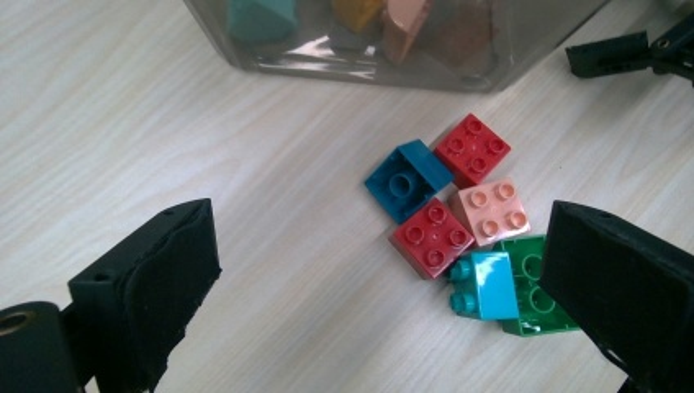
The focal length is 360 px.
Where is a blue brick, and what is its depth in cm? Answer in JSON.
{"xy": [411, 176], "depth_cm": 19.1}
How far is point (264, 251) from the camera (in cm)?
20.1
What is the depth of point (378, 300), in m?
0.20
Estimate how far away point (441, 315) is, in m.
0.20
